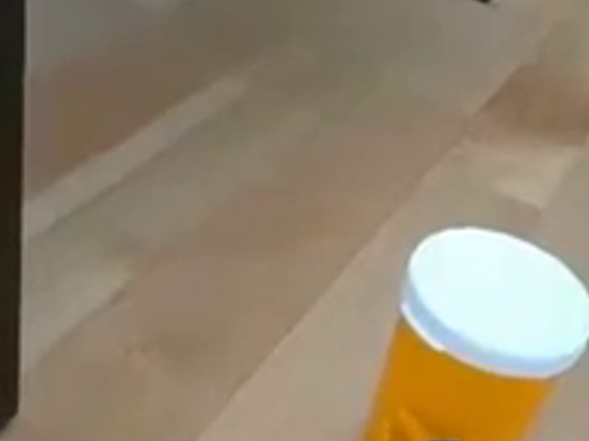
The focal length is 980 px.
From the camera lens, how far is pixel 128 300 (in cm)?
30.0

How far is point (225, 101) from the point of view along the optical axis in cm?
40.8

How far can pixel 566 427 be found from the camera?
28.9 cm

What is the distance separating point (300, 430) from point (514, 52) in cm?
30.7

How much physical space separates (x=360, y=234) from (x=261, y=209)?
0.036m

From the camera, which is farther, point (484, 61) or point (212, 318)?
point (484, 61)

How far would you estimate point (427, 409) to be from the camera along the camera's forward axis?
8.93 inches

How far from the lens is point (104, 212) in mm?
332

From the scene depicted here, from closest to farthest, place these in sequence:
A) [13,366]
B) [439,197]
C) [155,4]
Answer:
[13,366] → [439,197] → [155,4]

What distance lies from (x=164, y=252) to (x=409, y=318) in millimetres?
121

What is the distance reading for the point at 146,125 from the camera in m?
0.381

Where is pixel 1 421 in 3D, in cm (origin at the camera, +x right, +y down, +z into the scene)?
(-7.0, 5.0, 24.8)

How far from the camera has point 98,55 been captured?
0.415 m

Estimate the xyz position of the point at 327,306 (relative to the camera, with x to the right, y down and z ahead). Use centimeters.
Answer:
(1.1, 2.8, 31.6)

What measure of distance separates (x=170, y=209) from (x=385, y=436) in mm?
130

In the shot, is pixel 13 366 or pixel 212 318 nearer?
pixel 13 366

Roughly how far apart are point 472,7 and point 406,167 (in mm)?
192

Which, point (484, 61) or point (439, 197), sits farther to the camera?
point (484, 61)

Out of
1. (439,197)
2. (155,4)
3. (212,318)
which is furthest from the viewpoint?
(155,4)

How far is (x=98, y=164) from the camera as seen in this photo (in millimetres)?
354

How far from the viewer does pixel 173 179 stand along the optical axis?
14.03 inches

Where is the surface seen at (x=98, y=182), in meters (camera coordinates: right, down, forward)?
(-0.064, -0.012, 0.345)

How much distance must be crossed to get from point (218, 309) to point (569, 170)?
0.192 metres
